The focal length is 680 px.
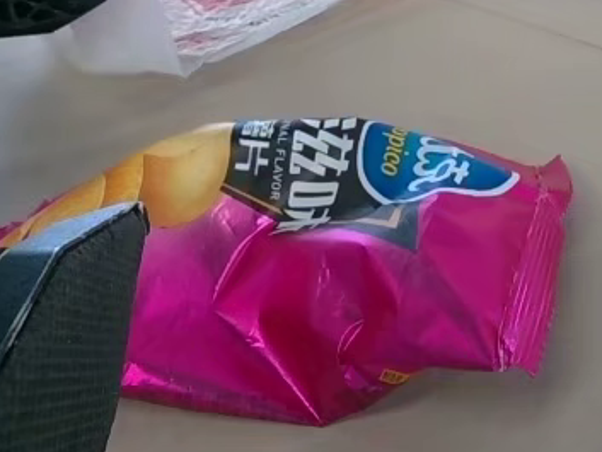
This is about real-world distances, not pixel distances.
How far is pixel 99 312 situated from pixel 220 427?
0.110 m

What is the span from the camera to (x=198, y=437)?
182 mm

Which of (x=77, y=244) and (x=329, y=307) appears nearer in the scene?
(x=77, y=244)

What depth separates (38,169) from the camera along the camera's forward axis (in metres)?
0.325

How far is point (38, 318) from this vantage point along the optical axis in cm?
6.8

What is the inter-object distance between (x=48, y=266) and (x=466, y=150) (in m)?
0.161

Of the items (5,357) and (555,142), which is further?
(555,142)

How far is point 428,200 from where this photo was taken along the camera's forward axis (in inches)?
7.30

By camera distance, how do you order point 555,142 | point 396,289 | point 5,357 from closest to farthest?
1. point 5,357
2. point 396,289
3. point 555,142

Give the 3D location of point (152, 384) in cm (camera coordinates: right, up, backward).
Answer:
(-4.1, -4.4, -19.2)

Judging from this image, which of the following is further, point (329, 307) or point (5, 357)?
point (329, 307)

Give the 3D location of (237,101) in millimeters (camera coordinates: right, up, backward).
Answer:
(-32, 65, -347)

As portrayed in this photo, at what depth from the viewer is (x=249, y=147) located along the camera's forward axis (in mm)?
221

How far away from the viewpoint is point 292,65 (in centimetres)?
37.3

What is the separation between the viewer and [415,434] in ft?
0.563

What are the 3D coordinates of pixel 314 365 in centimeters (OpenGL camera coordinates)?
(0.4, -3.6, -18.0)

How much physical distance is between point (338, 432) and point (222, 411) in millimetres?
33

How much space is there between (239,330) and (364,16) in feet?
0.915

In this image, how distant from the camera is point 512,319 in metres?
0.157

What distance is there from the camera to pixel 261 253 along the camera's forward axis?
0.200 metres

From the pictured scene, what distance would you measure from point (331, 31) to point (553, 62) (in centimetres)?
14.0

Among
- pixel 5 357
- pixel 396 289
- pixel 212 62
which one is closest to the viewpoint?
pixel 5 357

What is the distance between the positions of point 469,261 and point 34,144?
260 mm
